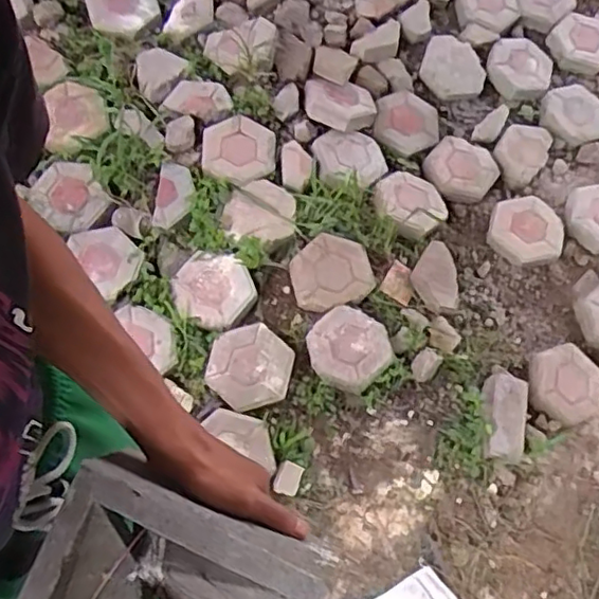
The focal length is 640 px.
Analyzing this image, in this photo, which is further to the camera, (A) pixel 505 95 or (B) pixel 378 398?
(A) pixel 505 95

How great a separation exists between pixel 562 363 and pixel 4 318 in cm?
153.5

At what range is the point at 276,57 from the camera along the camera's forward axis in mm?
1723

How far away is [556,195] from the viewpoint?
179.5 cm

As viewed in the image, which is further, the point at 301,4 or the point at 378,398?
the point at 301,4

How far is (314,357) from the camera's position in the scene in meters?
1.530

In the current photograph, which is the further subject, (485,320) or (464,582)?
(485,320)

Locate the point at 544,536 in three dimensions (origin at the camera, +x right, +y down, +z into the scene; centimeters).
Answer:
(57.5, 55.5, 150.3)

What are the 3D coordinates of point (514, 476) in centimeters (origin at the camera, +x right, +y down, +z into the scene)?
(51.5, 42.4, 153.1)

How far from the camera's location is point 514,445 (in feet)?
5.085

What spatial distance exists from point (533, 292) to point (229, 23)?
3.639 feet

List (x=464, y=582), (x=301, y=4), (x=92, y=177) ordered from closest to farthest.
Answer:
(x=464, y=582)
(x=92, y=177)
(x=301, y=4)

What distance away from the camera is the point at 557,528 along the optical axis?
1.511 metres

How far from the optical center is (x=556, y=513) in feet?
4.997

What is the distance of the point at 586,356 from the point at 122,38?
1509mm

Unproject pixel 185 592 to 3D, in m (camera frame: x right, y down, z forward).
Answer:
(-0.085, 0.218, 0.477)

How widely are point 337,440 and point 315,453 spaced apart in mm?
57

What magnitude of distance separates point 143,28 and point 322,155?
1.959ft

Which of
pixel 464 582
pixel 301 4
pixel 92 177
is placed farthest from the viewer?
pixel 301 4

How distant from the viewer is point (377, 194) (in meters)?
1.644

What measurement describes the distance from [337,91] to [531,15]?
2.358ft

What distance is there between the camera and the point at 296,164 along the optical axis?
5.511ft

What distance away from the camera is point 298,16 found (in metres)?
1.796
